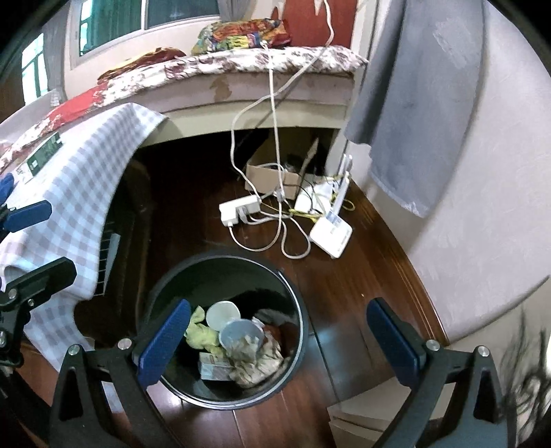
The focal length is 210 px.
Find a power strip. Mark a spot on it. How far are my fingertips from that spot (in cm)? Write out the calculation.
Where the fingertips would meet: at (279, 296), depth ≈ 12.9 cm
Power strip: at (249, 203), depth ≈ 67.7 cm
Forward = object depth − fingertip depth = 67.7 − 12.9 = 54.8 cm
Right of the fingertips ≈ -9.2 cm
Down from the fingertips ≈ -14.9 cm
Total distance = √(forward² + right² + down²) = √(54.8² + (-9.2)² + (-14.9)²) = 57.5 cm
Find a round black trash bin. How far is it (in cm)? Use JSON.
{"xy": [207, 279], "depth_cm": 36.6}
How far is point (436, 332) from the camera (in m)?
0.431
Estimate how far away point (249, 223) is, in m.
0.691
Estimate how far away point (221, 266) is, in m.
0.350
